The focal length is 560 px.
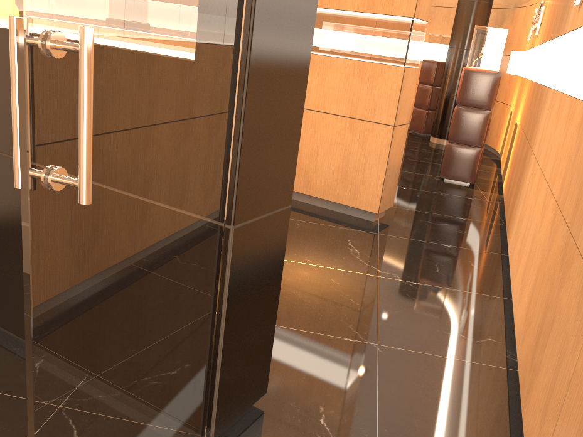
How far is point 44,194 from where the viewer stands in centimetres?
104

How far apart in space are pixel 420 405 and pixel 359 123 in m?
3.08

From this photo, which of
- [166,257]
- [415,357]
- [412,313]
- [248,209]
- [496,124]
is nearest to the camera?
[166,257]

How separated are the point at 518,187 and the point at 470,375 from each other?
8.65 feet

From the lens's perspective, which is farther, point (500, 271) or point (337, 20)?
point (337, 20)

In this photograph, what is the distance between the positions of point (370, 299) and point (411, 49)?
238 cm

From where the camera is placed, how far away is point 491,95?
278 inches

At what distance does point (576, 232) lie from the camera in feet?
7.32

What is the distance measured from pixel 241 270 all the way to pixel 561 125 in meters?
2.31

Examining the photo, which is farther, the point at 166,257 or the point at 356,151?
the point at 356,151

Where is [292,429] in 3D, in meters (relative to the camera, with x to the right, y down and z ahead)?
(0.01, 0.89, 2.35)

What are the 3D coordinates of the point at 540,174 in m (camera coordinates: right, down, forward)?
(1.69, -0.30, 3.77)

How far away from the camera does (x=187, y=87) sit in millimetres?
1451

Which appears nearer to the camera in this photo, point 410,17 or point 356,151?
point 410,17

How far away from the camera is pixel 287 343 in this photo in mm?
3006

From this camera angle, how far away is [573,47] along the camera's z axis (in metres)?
3.60

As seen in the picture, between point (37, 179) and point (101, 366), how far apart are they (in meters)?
0.54

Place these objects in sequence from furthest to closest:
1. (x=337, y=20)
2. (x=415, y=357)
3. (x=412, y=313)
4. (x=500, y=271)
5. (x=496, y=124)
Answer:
1. (x=496, y=124)
2. (x=337, y=20)
3. (x=500, y=271)
4. (x=412, y=313)
5. (x=415, y=357)

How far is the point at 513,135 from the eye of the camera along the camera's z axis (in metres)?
7.34

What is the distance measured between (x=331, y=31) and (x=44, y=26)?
444cm

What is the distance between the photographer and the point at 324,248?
4482 mm

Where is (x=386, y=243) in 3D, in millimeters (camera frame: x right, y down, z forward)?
(820, 219, 4777)

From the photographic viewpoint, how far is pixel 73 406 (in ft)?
4.18
